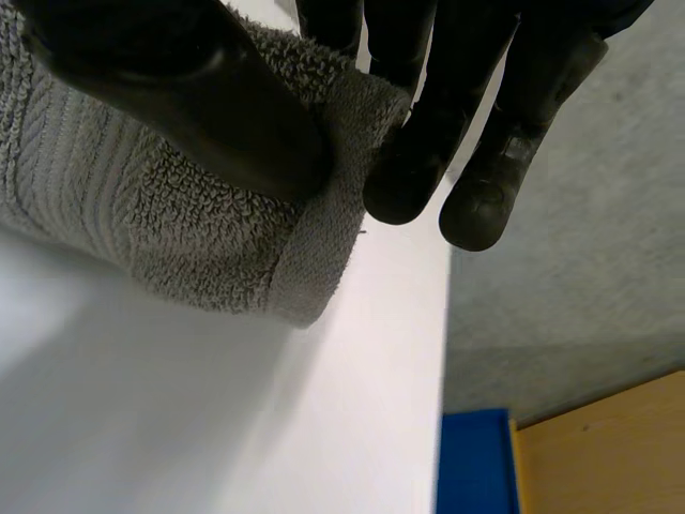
nearer the camera, pixel <358, 468> or the floor seen at <578, 269> = pixel <358, 468>
distance between pixel <358, 468> and the floor seen at <578, 269> (cm) = 64.6
pixel <406, 376> depth estimate (cm) = 32.0
foreground pick, pixel <121, 291> vs pixel <541, 382> = pixel <121, 291>
pixel <595, 333> distance to camera (cm) = 79.9
distance pixel <121, 291> to pixel <595, 333> (cm) = 85.3
estimated 3D distance, pixel <551, 270> to pixel <541, 382> (cm) = 29.2
front-most of pixel <551, 270>, pixel <135, 429> = pixel <135, 429>
